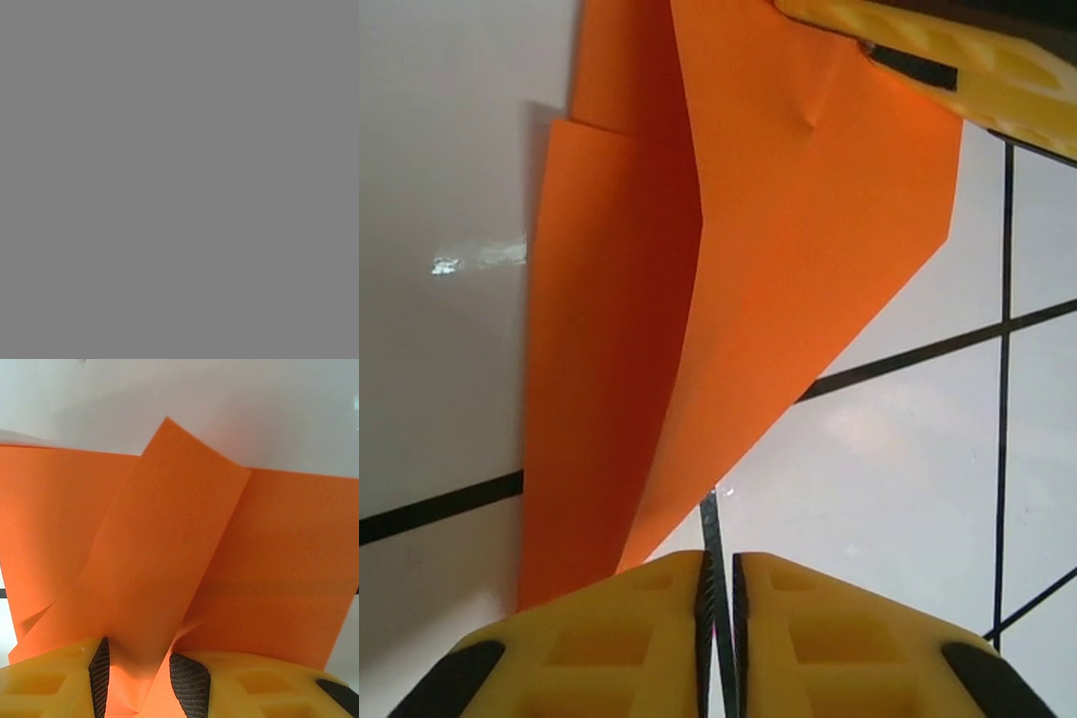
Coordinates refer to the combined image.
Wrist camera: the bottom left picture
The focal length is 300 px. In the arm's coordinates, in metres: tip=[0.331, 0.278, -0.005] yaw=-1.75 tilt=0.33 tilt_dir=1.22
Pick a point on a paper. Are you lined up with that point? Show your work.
Paper: pixel (167, 552)
Where the gripper would land: (151, 650)
Gap right in the picture ≈ 0.007 m
Gap up in the picture ≈ 0.037 m
Picture right, in the arm's axes = (cos(yaw), sin(yaw)) = (cos(-1.75), sin(-1.75)) = (-0.178, -0.984)
Picture up, in the arm's axes = (-sin(yaw), cos(yaw)) = (0.984, -0.178)
Move = gap right × picture right + gap up × picture up = 0.007 × (-0.178, -0.984) + 0.037 × (0.984, -0.178) = (0.035, -0.013) m
Target = tip + move = (0.331, 0.278) + (0.035, -0.013) = (0.366, 0.265) m
Length of the move = √(0.035² + (-0.013)²) = 0.037 m
Lined up (within 0.02 m)? 0.037 ≥ 0.02, so no
